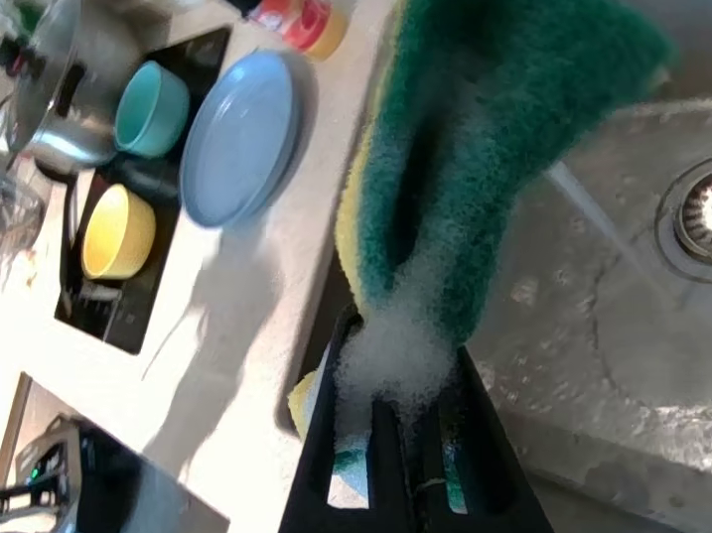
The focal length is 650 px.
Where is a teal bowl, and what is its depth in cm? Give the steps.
Position in the image: (151, 121)
Edge pixels: (132, 153), (172, 73)
Span in pixels = √((172 - 132)² + (153 - 73)²) = 89 px
Actual span ≈ 11.2 cm
Distance from the camera = focal length × actual span / span in pixels = 650 × 11.2 / 89 = 81.8 cm
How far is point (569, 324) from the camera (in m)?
0.625
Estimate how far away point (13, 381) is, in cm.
118.0
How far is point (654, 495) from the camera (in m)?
0.545
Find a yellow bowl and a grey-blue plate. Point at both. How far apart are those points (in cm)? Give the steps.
Yellow bowl: pixel (119, 225), depth ≈ 83.6 cm
Grey-blue plate: pixel (243, 134), depth ≈ 73.3 cm
Offset across the image ≈ 19.5 cm
Depth offset = 83.6 - 73.3 = 10.3 cm
Distance = √(offset across the image² + depth offset²) = √(19.5² + 10.3²) = 22.1 cm
